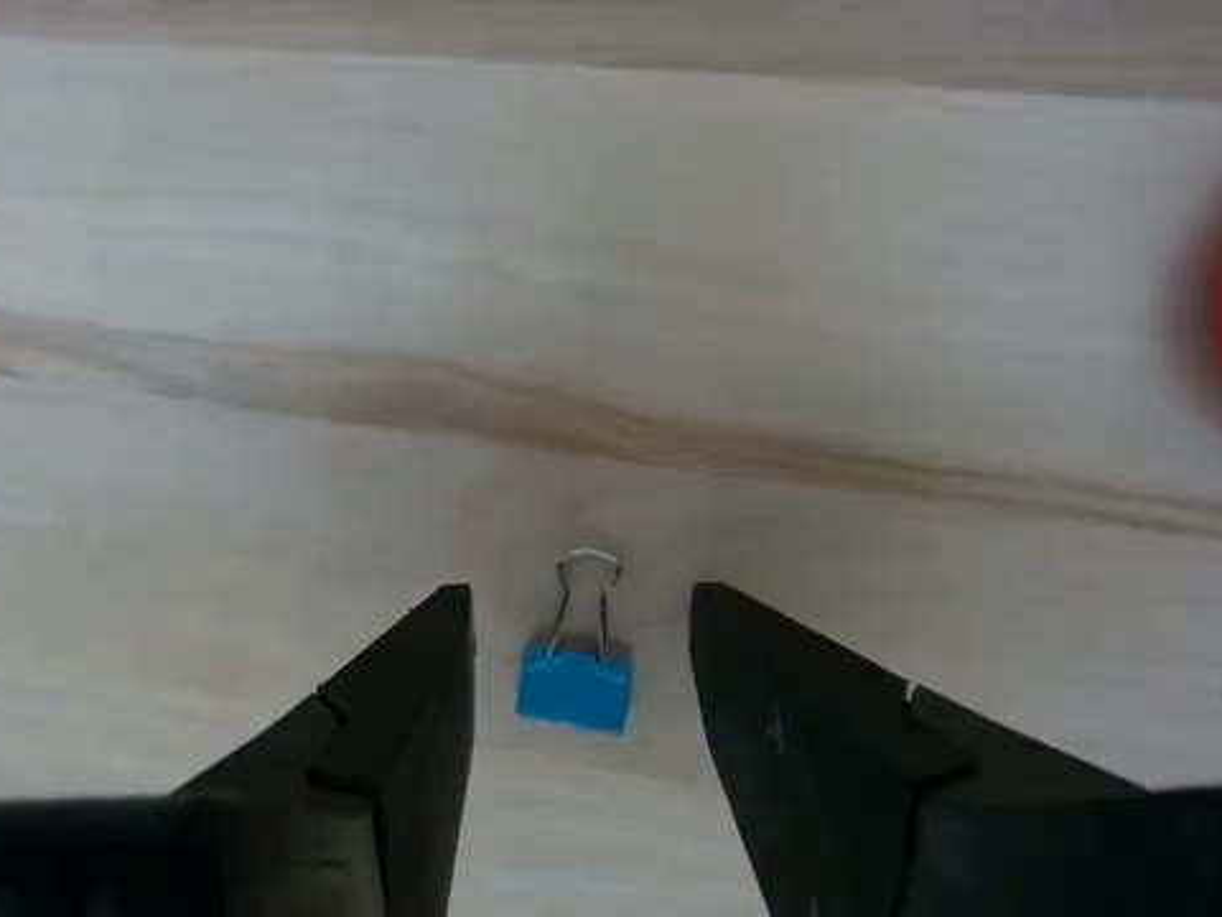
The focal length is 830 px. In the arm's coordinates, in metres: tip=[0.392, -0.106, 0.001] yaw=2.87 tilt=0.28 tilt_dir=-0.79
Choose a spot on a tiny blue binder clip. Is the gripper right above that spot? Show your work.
Tiny blue binder clip: at (576, 686)
Spot straight below the gripper: (581, 600)
Offset right in the image: about 0.000 m
Offset up in the image: about -0.010 m
Image right, in the arm's axes = (cos(yaw), sin(yaw)) = (cos(2.87), sin(2.87)) = (-0.963, 0.268)
Image up, in the arm's axes = (-sin(yaw), cos(yaw)) = (-0.268, -0.963)
Move = offset right * image right + offset up * image up = 0.000 * (-0.963, 0.268) + (-0.010) * (-0.268, -0.963) = (0.003, 0.010) m
New position = tip + move = (0.392, -0.106) + (0.003, 0.010) = (0.395, -0.096) m
Length of the move = sqrt(0.003^2 + 0.010^2) = 0.010 m
Lined up (within 0.02 m)? 0.010 < 0.02, so yes
